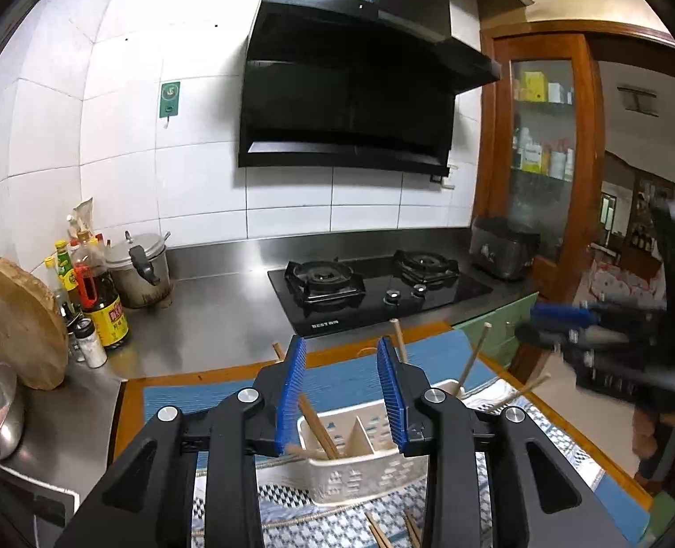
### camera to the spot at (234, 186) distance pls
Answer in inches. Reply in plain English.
The camera sees the spot at (234, 186) at a depth of 34.4 in.

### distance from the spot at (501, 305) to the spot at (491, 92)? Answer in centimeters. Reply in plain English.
The straight-line distance between the spot at (501, 305) and the spot at (491, 92) is 112.5 cm.

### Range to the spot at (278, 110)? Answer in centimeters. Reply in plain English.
In this image, the depth of the spot at (278, 110) is roughly 75.7 cm.

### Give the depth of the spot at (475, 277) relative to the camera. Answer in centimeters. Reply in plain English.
The spot at (475, 277) lies at roughly 102.5 cm from the camera.

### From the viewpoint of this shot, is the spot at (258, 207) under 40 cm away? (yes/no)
No.

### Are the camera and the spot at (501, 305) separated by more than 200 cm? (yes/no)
No.

